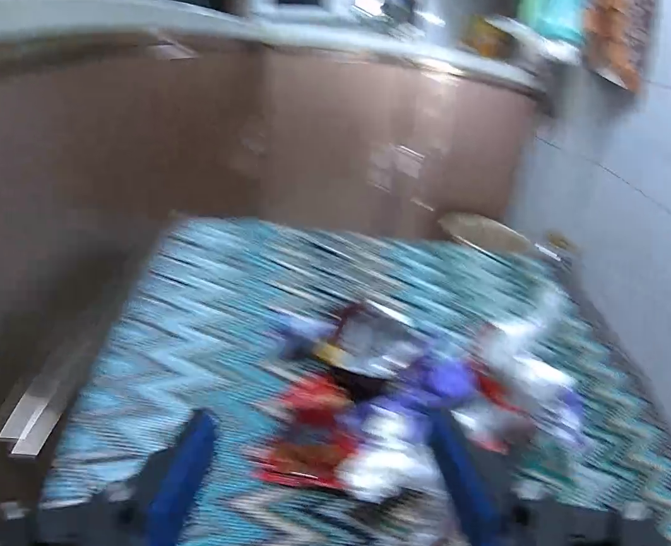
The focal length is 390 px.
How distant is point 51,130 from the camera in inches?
11.73

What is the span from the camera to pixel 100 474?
0.667 feet

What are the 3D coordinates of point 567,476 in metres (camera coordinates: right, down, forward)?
(0.195, 0.162, 0.244)

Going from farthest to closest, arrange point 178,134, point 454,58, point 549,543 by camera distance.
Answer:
1. point 454,58
2. point 178,134
3. point 549,543

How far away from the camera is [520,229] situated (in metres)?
1.223

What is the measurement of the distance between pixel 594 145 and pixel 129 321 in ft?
4.186

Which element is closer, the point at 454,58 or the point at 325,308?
the point at 325,308

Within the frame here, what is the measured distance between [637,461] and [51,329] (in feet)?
2.045

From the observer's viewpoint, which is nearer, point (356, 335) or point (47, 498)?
point (47, 498)

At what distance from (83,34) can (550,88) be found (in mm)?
1228

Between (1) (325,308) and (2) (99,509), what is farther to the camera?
(1) (325,308)

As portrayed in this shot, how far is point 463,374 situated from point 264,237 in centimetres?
32.0

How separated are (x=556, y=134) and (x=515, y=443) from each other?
108.3cm

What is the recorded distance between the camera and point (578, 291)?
49.5 centimetres

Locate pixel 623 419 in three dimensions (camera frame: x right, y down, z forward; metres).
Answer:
(0.303, 0.142, 0.298)

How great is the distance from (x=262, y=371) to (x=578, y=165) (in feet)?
3.820

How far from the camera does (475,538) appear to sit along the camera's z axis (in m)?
0.066

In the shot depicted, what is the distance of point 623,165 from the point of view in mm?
833

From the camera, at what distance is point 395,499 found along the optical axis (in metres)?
0.226

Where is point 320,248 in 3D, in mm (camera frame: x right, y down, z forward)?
(-19, -32, 496)

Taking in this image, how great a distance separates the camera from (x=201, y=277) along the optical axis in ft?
1.379

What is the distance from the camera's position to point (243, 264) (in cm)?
44.7

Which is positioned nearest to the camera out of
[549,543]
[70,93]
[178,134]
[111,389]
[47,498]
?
[549,543]
